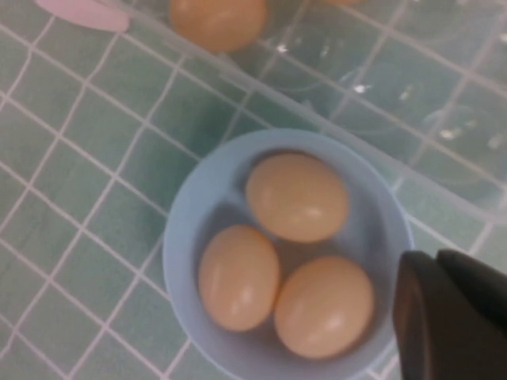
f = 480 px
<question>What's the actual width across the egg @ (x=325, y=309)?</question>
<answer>4.7 cm</answer>
